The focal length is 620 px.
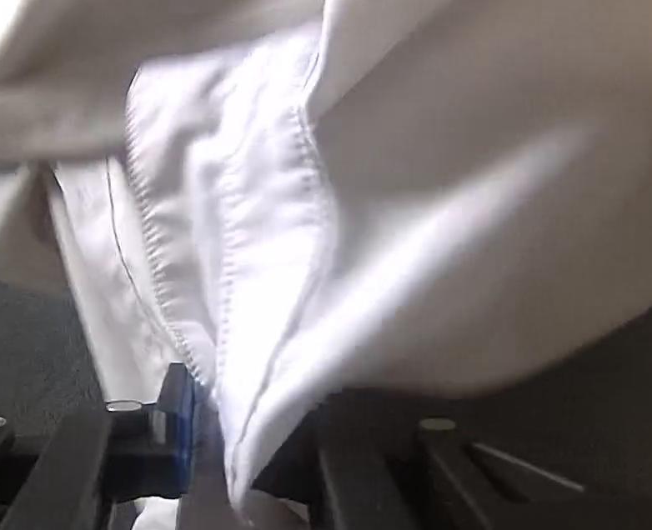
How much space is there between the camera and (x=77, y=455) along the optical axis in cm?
7.6

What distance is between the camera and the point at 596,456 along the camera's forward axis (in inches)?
6.59

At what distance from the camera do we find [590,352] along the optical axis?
171 mm

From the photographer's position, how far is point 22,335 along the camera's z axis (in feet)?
1.00

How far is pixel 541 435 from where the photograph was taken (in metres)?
0.17

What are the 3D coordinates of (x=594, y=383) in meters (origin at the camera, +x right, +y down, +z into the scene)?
(0.080, 0.034, 0.170)

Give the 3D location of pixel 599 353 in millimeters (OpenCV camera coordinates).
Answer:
(81, 25, 170)

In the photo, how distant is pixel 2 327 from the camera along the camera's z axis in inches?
12.54

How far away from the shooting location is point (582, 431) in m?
0.17

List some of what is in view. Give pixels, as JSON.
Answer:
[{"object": "shirt", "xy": [363, 137]}]

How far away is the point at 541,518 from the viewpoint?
68 mm
